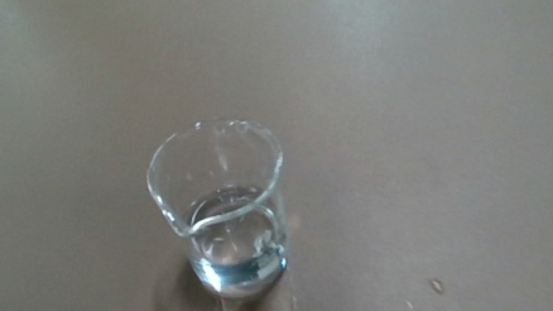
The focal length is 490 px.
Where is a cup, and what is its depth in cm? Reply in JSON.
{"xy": [214, 175], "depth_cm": 24.4}
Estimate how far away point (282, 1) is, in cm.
32.8
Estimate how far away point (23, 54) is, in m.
0.328
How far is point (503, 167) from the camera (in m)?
0.228
